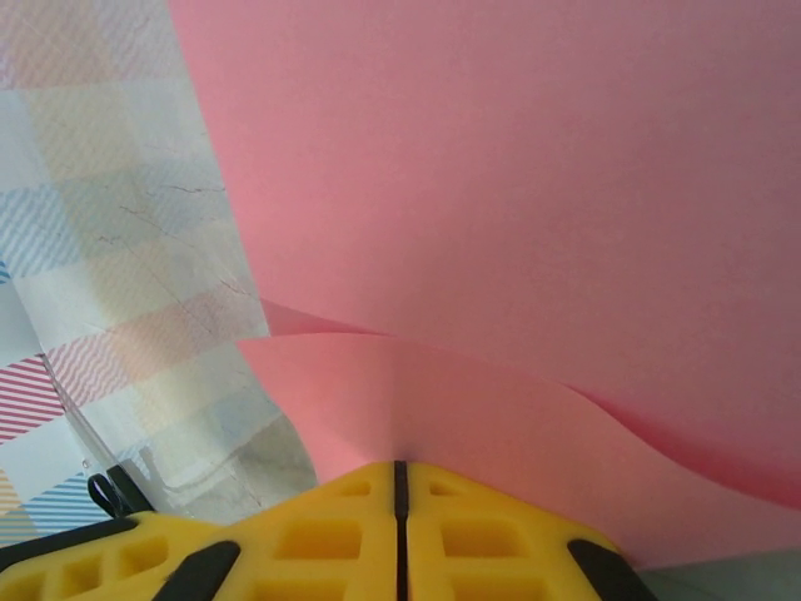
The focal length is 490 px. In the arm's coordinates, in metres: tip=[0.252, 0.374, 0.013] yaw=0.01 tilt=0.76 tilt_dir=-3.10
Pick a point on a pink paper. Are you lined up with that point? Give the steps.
Pink paper: pixel (366, 400)
Going straight down, the gripper lands at: (409, 481)
Gap right in the picture ≈ -0.009 m
Gap up in the picture ≈ 0.017 m
Picture right, in the arm's axes = (cos(yaw), sin(yaw)) = (cos(0.01), sin(0.01)) = (1.000, 0.010)
Picture up, in the arm's axes = (-sin(yaw), cos(yaw)) = (-0.010, 1.000)
Move = gap right · picture right + gap up · picture up = -0.009 · (1.000, 0.010) + 0.017 · (-0.010, 1.000) = (-0.009, 0.017) m
Target = tip + move = (0.252, 0.374) + (-0.009, 0.017) = (0.243, 0.391) m
Length of the move = √((-0.009)² + 0.017²) = 0.019 m
Lined up (within 0.02 m)? 0.019 < 0.02, so yes
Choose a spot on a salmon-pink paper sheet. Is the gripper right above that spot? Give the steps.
Salmon-pink paper sheet: pixel (548, 190)
Going straight down, the gripper lands at: (409, 481)
Gap right in the picture ≈ 0.022 m
Gap up in the picture ≈ 0.061 m
Picture right, in the arm's axes = (cos(yaw), sin(yaw)) = (cos(0.01), sin(0.01)) = (1.000, 0.010)
Picture up, in the arm's axes = (-sin(yaw), cos(yaw)) = (-0.010, 1.000)
Move = gap right · picture right + gap up · picture up = 0.022 · (1.000, 0.010) + 0.061 · (-0.010, 1.000) = (0.021, 0.061) m
Target = tip + move = (0.252, 0.374) + (0.021, 0.061) = (0.273, 0.435) m
Length of the move = √(0.021² + 0.061²) = 0.065 m
Lined up (within 0.02 m)? 0.065 ≥ 0.02, so no
